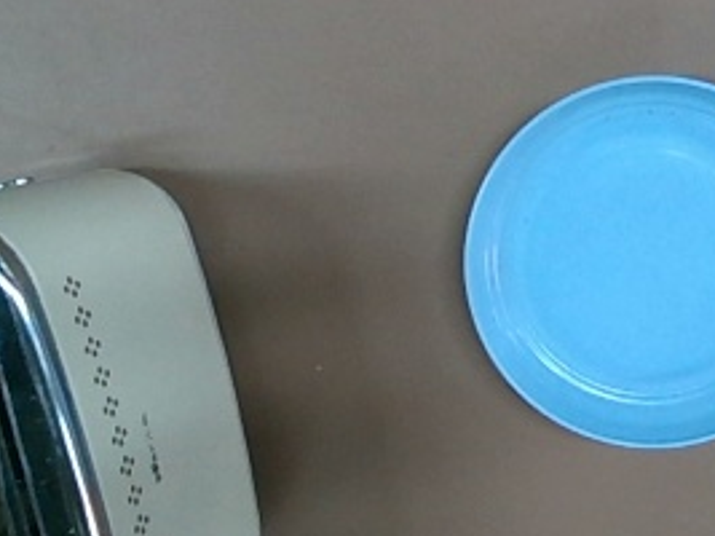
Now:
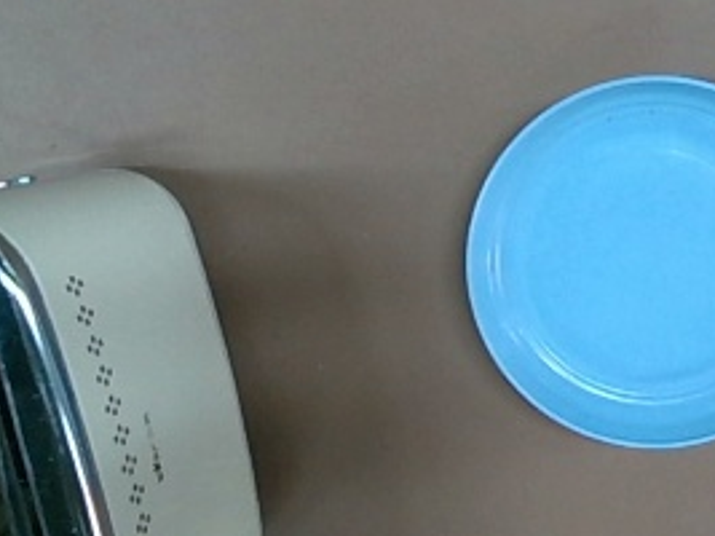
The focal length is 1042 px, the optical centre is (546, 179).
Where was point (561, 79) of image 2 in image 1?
[558, 79]
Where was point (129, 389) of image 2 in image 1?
[127, 391]
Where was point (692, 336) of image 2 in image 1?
[690, 336]
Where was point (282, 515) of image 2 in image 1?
[281, 516]
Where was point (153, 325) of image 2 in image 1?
[151, 326]
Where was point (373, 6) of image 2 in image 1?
[371, 7]
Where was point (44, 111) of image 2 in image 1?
[42, 112]
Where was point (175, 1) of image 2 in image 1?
[173, 2]
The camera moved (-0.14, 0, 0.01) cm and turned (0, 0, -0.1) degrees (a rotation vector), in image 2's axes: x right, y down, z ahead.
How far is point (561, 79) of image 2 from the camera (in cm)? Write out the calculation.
In image 1: (558, 79)
Lens distortion: small
Without the rotation = (558, 79) rotated by (0, 0, 0.1) degrees = (558, 79)
Parallax in x = 558 - 561 = -3 px, too small to triangulate
Estimated depth ≈ 55.8 cm
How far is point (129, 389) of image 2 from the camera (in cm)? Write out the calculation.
In image 1: (127, 391)
Lens distortion: small
Without the rotation = (127, 391) rotated by (0, 0, 0.1) degrees = (127, 390)
Parallax in x = 127 - 129 = -2 px, too small to triangulate
Estimated depth ≈ 44.9 cm
